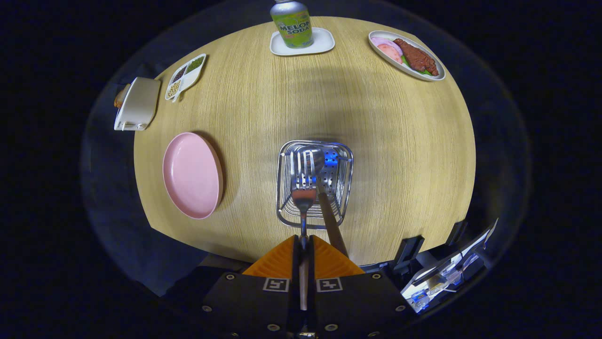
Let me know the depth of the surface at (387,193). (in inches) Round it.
10 inches
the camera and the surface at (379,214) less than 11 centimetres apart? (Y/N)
N
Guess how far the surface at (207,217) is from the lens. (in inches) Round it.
12 inches
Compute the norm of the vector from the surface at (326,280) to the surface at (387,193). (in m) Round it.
0.23 metres
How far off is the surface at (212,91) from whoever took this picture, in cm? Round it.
25 centimetres
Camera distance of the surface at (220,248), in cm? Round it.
33 centimetres
